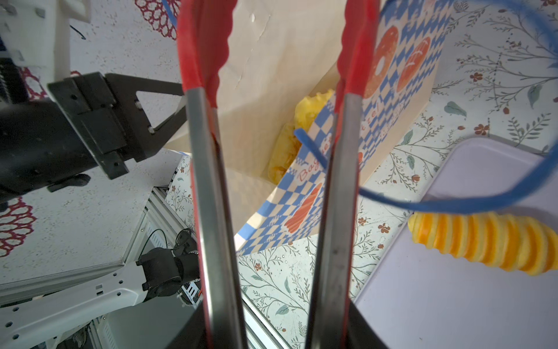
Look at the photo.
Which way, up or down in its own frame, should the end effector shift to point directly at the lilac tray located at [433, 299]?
down
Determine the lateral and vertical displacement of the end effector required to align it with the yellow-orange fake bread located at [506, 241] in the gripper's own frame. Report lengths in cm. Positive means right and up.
[+28.0, -9.1]
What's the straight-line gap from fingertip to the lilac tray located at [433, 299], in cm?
33.1
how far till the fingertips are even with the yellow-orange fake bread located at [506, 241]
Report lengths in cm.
10.9
